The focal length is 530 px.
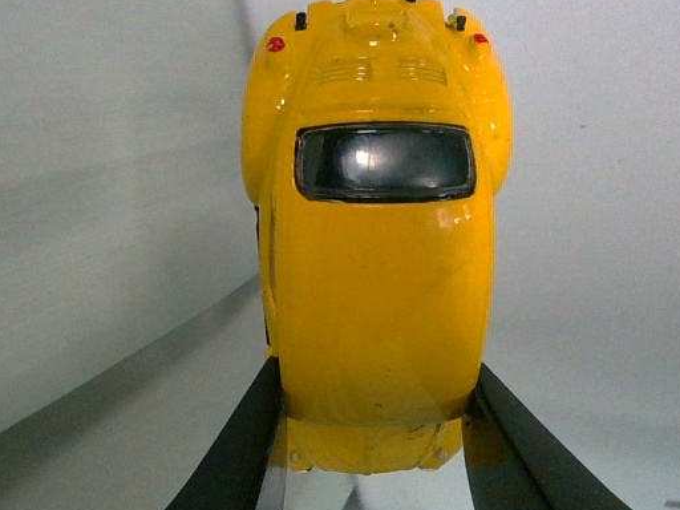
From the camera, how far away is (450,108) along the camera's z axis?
80 millimetres

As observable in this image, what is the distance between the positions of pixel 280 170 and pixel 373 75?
0.79 inches

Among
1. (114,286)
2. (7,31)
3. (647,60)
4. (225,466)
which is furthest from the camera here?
(647,60)

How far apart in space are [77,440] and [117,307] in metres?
0.03

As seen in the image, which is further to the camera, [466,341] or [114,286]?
[114,286]

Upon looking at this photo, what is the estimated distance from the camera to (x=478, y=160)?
0.08 m

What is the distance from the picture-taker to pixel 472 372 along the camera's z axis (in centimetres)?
8.5

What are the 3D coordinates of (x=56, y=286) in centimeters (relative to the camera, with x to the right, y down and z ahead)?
(-6.5, 0.7, 11.8)

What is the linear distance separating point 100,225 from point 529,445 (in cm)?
10.9

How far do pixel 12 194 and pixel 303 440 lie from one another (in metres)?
0.08

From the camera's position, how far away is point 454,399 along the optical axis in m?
0.09

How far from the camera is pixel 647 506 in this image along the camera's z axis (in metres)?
0.21

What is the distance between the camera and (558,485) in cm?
7.0

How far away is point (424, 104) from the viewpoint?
79 millimetres

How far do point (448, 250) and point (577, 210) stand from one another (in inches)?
5.04

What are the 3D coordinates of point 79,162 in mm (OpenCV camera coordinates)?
(-64, -23, 127)

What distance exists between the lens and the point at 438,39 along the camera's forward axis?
0.287 feet

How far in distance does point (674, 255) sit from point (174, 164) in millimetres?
165

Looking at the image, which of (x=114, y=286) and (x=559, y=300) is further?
(x=559, y=300)

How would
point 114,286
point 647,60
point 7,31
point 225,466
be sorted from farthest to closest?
1. point 647,60
2. point 114,286
3. point 7,31
4. point 225,466

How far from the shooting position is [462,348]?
83 millimetres

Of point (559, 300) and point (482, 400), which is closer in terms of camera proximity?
point (482, 400)

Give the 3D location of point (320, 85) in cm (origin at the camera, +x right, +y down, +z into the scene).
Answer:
(-0.3, -2.6, 8.0)
